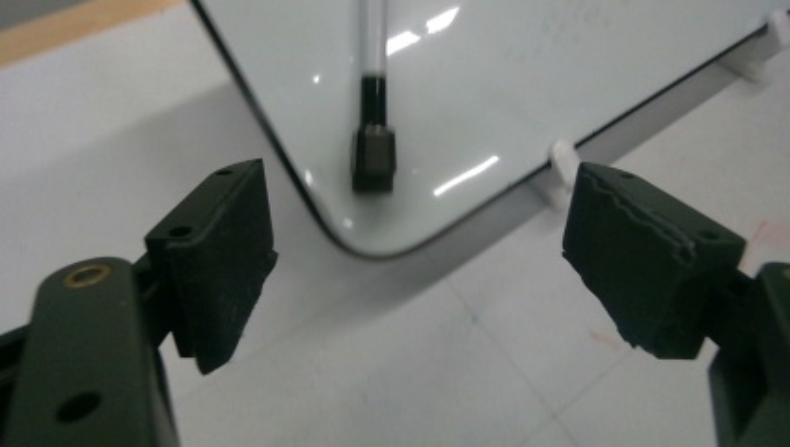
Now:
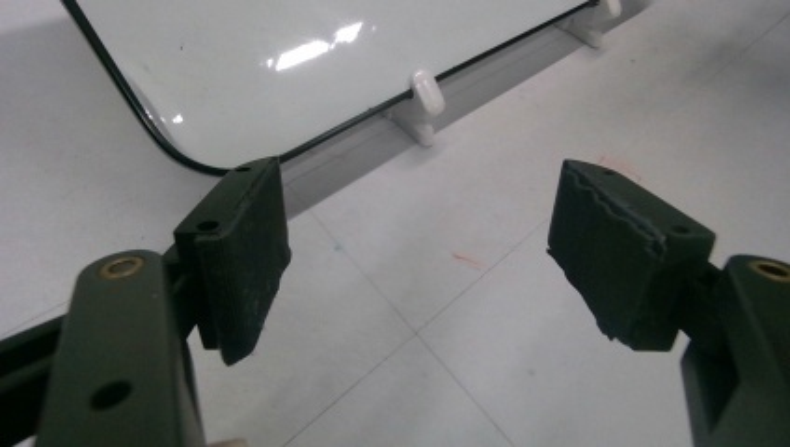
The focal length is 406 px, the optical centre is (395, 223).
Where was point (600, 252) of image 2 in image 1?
on the gripper
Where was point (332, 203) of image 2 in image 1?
[467, 272]
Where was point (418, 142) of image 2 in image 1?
[551, 206]
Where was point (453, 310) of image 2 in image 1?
[592, 394]
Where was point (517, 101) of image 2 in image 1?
[657, 153]
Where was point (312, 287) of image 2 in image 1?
[452, 360]
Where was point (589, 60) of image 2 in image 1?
[746, 97]
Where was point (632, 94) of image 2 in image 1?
out of view
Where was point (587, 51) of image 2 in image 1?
[744, 86]
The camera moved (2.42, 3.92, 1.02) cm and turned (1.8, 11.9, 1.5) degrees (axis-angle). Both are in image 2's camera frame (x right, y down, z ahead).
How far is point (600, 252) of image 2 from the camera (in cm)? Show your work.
Same point in image 1: it moves with the camera, so can't triangulate
Depth ≈ 9.0 cm
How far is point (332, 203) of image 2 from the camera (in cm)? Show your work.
Same point in image 1: (467, 272)
Lens distortion: small
Without the rotation = (467, 272) rotated by (-1.8, -11.9, -1.5) degrees = (383, 283)
Disparity in y = 283 - 203 = 80 px
Pixels from centre = 283 - 223 = 60 px
Depth = (focal length * move down - pixels from centre * move ahead) / disparity = (406 * 3.92 - 60 * 1.02) / 80 = (1591.52 - 61.2) / 80 = 1530.32 / 80 = 19.1 cm
